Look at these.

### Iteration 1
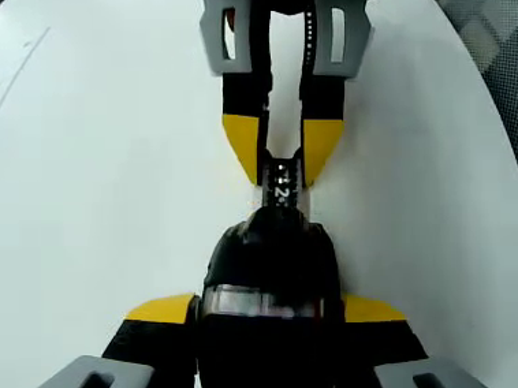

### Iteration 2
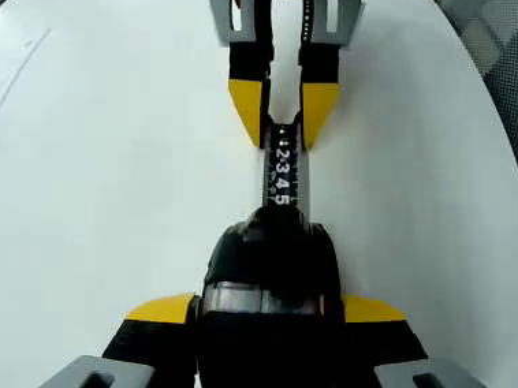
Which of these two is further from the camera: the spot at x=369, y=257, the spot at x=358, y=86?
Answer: the spot at x=358, y=86
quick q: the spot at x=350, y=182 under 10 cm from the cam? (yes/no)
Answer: no
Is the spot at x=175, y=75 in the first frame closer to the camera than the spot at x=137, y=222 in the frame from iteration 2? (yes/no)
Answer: no
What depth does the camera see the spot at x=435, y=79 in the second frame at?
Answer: 20.5 cm
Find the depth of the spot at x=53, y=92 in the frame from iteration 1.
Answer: 25.6 cm
